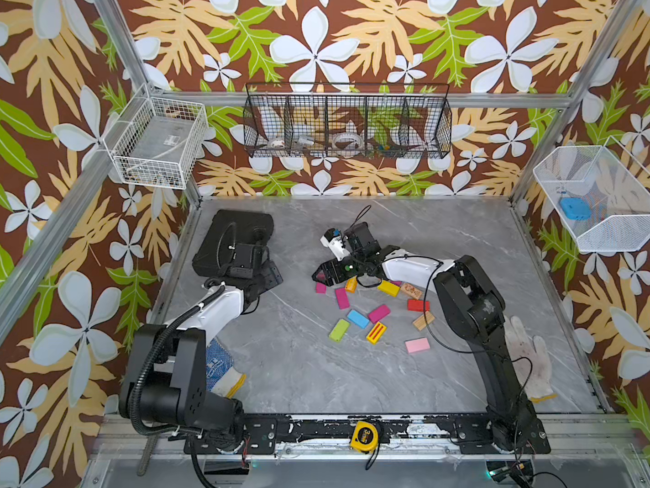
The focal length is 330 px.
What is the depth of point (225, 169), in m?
1.17
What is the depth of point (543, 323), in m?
0.92
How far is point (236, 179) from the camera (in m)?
1.21
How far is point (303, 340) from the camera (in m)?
0.90
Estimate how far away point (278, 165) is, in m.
1.16
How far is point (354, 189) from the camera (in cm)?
124.7
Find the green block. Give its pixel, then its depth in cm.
(336, 334), 90.2 cm
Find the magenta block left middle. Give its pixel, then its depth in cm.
(341, 295), 98.2 cm
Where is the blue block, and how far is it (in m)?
(360, 320), 0.922 m
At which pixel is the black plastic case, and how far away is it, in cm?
(227, 229), 106.2 cm
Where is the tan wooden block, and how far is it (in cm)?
(420, 323), 92.1 cm
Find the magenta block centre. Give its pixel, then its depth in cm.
(380, 313), 94.9 cm
